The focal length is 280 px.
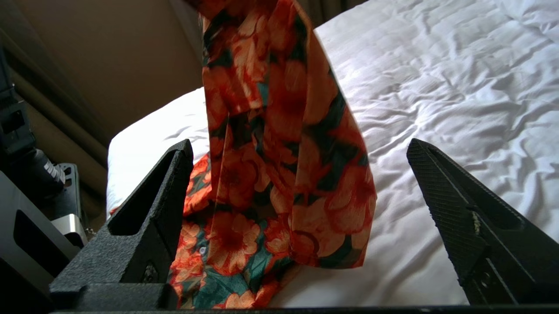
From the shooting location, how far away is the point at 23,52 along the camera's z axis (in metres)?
1.103

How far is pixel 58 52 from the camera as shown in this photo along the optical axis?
3.909 ft

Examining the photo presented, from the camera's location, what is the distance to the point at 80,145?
137.5cm

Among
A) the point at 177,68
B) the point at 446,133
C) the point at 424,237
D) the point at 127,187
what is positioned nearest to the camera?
the point at 424,237

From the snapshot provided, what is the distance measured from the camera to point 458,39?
704 mm

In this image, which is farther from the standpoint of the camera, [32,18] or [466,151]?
[32,18]

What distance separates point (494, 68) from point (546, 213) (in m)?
0.360

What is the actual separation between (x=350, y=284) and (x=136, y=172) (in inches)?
22.33

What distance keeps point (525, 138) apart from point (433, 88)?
0.202 m

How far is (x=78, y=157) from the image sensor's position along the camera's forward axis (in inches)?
53.52

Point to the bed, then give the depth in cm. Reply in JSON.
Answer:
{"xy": [436, 87], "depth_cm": 61.6}

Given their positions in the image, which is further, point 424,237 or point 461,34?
point 461,34

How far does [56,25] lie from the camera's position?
3.803 feet

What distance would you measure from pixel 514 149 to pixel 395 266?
29.3 centimetres

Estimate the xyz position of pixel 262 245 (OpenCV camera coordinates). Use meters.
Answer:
(-0.029, 0.133, 0.439)

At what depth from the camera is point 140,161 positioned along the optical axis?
726mm

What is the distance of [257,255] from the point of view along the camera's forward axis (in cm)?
43.1

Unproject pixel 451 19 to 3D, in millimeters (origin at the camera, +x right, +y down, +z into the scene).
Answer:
(471, -388, 768)

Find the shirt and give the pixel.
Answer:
(279, 144)
